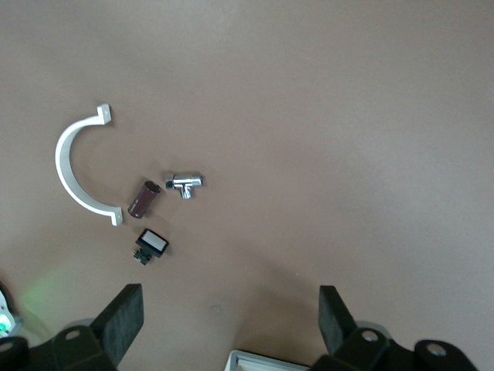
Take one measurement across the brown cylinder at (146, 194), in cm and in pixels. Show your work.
Actual size ≈ 6.9 cm
Edge pixels: (131, 216), (155, 183)
Apparent size = √((155 - 131)² + (216 - 183)²) = 41 px
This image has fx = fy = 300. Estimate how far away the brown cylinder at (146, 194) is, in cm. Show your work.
Depth = focal length × actual size / apparent size = 300 × 6.9 / 41 = 50.5 cm
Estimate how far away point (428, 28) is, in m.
0.405
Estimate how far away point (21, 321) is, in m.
0.628
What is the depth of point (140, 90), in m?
0.453
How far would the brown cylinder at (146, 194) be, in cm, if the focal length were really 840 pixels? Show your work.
Depth = focal length × actual size / apparent size = 840 × 6.9 / 41 = 141.4 cm
